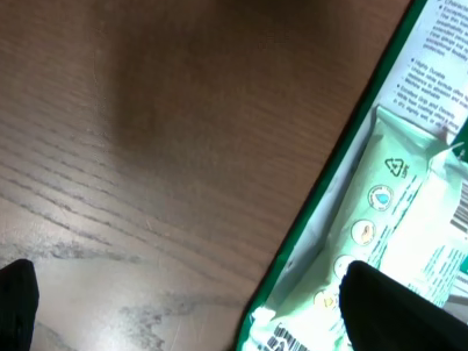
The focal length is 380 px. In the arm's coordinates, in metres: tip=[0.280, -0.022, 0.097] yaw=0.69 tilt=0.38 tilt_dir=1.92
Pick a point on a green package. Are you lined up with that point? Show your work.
Green package: at (463, 78)
Where the gripper would land: (157, 191)
Gap right in the picture ≈ 0.160 m
Gap up in the picture ≈ 0.061 m
Picture right, in the arm's axes = (cos(yaw), sin(yaw)) = (cos(0.69), sin(0.69)) = (0.771, 0.637)
Picture up, in the arm's axes = (-sin(yaw), cos(yaw)) = (-0.637, 0.771)
Move = gap right × picture right + gap up × picture up = 0.160 × (0.771, 0.637) + 0.061 × (-0.637, 0.771) = (0.085, 0.149) m
Goal = tip + move = (0.280, -0.022) + (0.085, 0.149) = (0.365, 0.127) m
Length of the move = √(0.085² + 0.149²) = 0.172 m
Lined up (within 0.02 m)? 0.172 ≥ 0.02, so no
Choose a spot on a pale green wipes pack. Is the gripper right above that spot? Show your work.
Pale green wipes pack: at (422, 201)
Where the gripper would land: (157, 191)
Gap right in the picture ≈ 0.128 m
Gap up in the picture ≈ -0.001 m
Picture right, in the arm's axes = (cos(yaw), sin(yaw)) = (cos(0.69), sin(0.69)) = (0.771, 0.637)
Picture up, in the arm's axes = (-sin(yaw), cos(yaw)) = (-0.637, 0.771)
Move = gap right × picture right + gap up × picture up = 0.128 × (0.771, 0.637) + (-0.001) × (-0.637, 0.771) = (0.099, 0.081) m
Goal = tip + move = (0.280, -0.022) + (0.099, 0.081) = (0.379, 0.059) m
Length of the move = √(0.099² + 0.081²) = 0.128 m
Lined up (within 0.02 m)? 0.128 ≥ 0.02, so no
